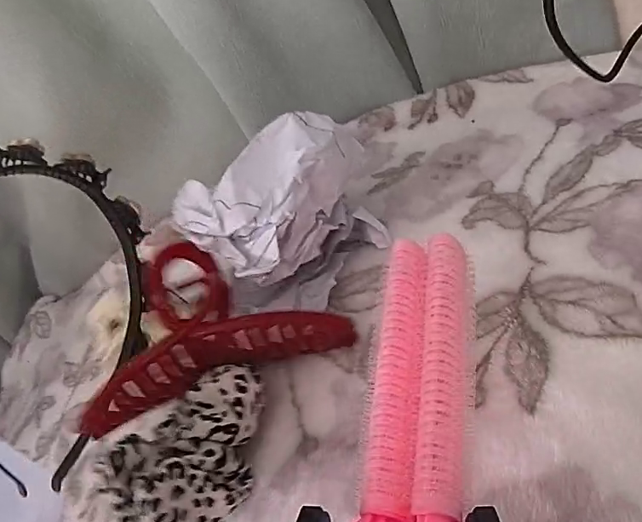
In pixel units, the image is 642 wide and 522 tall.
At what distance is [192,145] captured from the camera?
0.36 m

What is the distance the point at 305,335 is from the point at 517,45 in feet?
0.70

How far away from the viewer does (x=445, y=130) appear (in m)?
0.29

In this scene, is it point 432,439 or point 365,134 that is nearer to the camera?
point 432,439

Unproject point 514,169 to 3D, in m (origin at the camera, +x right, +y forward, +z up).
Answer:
(0.089, 0.235, 0.047)

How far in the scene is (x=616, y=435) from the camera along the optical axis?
0.13 meters

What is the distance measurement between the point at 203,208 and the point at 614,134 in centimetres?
18.8

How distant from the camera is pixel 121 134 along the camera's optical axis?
347 mm

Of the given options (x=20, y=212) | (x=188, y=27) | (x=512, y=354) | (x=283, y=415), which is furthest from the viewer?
(x=20, y=212)

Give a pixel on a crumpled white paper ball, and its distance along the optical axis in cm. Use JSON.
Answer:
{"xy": [280, 208], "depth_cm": 20.5}

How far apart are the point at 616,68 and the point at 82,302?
1.422 ft

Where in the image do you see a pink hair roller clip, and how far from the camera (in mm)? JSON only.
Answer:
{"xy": [419, 379], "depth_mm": 122}

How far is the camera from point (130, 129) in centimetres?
34.6

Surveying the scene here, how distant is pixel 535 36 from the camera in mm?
276

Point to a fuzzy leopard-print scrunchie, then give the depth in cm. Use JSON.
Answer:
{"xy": [186, 455], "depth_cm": 18.0}

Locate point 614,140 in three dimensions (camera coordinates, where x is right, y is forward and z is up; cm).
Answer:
(13.2, 21.4, 6.3)

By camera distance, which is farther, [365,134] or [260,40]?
[365,134]

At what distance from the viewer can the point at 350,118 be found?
32.5 centimetres

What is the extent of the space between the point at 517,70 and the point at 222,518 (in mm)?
291

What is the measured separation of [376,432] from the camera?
0.380 ft
